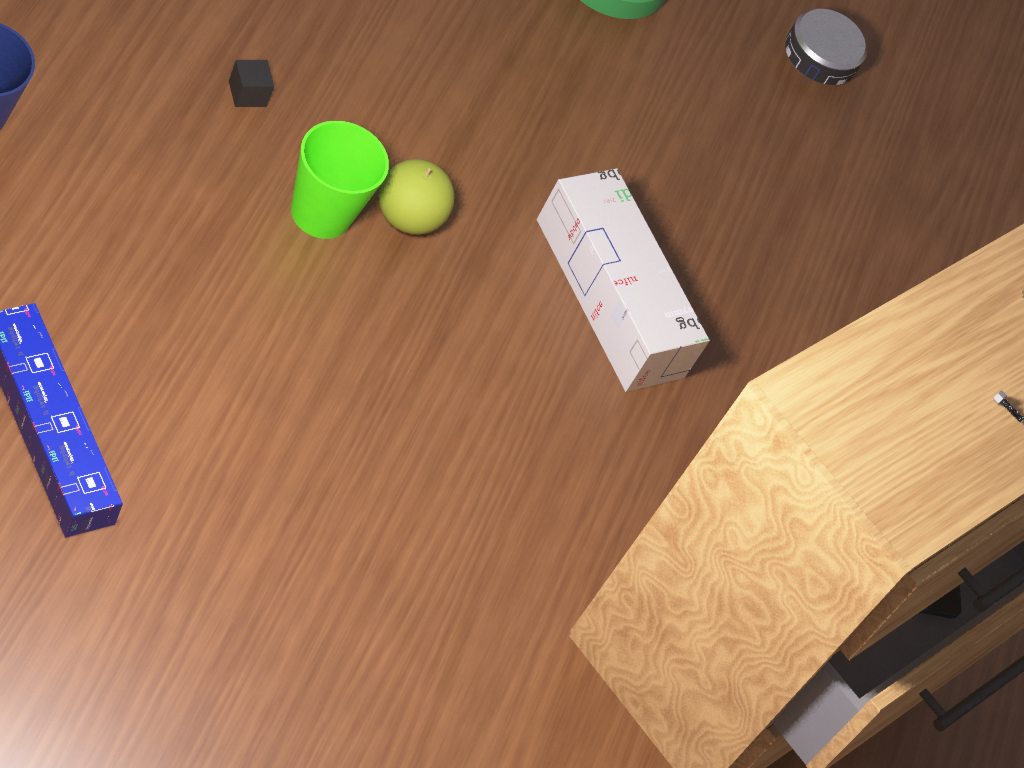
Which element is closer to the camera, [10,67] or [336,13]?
[10,67]

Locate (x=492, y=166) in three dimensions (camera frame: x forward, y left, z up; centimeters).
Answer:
(250.9, 1.9, 21.7)

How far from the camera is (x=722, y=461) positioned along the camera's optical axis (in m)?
1.972

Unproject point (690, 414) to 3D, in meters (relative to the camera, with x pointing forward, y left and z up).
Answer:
(2.418, -0.171, -0.029)

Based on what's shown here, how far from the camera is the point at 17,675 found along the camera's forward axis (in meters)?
2.052

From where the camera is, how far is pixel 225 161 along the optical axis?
94.77 inches

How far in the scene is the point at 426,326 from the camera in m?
2.376

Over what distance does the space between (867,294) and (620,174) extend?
0.302m

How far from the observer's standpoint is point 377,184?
7.653 feet

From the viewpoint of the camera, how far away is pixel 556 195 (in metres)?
2.446

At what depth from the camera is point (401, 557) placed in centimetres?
222.9

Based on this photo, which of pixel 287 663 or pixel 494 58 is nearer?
pixel 287 663

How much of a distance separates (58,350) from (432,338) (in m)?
0.355

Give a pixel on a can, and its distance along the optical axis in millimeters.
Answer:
(826, 46), 2703 millimeters

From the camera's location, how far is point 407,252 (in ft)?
7.929

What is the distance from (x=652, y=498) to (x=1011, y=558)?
1.095 ft

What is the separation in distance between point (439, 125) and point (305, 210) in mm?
217

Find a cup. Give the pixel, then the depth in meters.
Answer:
[336,177], 2.408 meters

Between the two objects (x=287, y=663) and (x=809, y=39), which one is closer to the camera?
(x=287, y=663)
